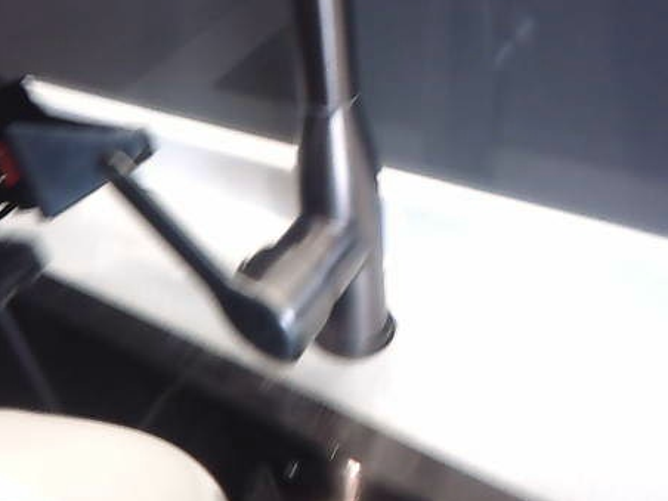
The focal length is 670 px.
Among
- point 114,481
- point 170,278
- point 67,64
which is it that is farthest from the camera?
point 67,64

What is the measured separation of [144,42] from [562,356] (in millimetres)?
312

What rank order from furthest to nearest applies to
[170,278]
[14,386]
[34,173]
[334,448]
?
[170,278]
[14,386]
[334,448]
[34,173]

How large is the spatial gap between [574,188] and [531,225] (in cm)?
2.7

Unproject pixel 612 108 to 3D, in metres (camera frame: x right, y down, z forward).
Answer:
(0.121, -0.062, 0.303)

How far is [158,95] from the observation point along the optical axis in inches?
17.85

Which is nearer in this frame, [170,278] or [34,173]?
[34,173]

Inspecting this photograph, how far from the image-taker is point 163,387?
358 mm

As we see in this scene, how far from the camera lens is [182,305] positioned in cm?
40.3

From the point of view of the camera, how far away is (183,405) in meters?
0.348

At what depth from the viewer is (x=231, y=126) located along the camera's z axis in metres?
0.438

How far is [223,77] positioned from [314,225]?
152mm

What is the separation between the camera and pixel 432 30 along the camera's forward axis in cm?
32.1

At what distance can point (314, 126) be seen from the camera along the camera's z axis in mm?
284

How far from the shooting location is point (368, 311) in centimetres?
34.6

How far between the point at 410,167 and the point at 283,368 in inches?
5.22

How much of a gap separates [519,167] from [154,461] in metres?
0.303

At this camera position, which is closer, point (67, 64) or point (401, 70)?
point (401, 70)

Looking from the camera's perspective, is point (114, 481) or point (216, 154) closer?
point (114, 481)

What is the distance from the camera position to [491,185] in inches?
14.24

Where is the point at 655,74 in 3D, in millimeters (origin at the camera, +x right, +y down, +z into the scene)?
(131, -72, 285)

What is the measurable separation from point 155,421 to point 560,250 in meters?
0.223

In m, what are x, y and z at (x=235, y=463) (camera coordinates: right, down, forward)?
(-0.047, 0.102, 0.323)
